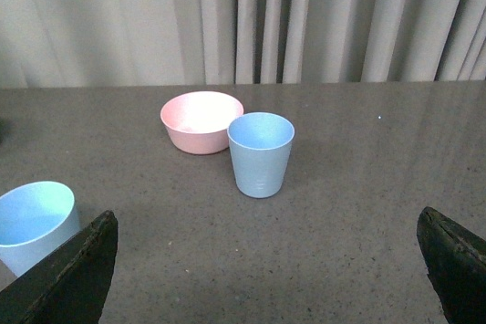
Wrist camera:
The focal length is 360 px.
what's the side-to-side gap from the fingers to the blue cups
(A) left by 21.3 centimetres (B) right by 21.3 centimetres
(A)
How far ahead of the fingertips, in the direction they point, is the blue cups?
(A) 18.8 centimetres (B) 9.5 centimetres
(A)
